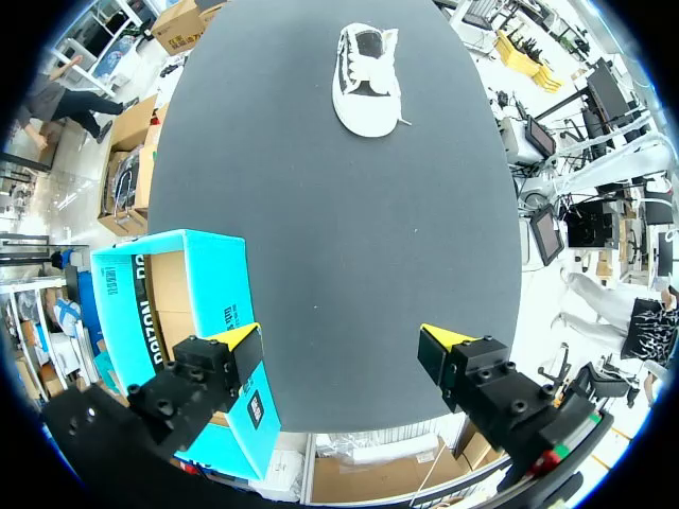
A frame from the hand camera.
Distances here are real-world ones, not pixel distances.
As the crow flies, point 509,326 to point 343,420 is 14.1in.
The distance between the camera and point 283,294 comes out to 12.2in.
From the viewpoint of this photo, point 509,326 is 12.7in away.
The distance from the camera to point 343,420 is 12.4in.
The distance between the lens and point 371,197 is 12.3in.
Relative to the camera, point 279,405 sits at a depth of 12.3in.
